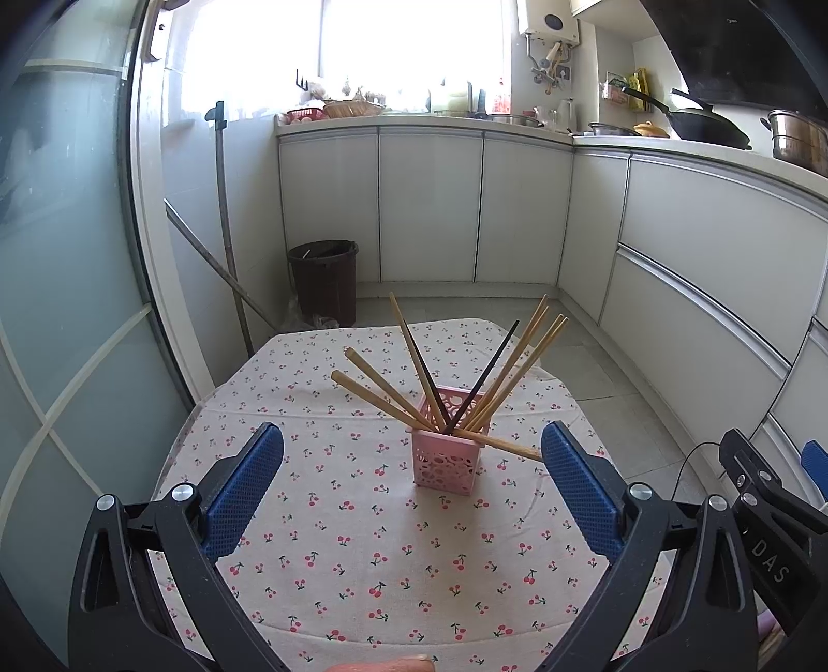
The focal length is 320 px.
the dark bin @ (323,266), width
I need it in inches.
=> Roughly 8.6 inches.
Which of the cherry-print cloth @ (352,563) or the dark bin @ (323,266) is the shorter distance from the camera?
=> That would be the cherry-print cloth.
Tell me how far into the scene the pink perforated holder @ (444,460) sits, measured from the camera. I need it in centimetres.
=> I'd say 31.0 centimetres.
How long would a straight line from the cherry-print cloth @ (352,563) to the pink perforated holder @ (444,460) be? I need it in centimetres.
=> Around 14.7 centimetres.
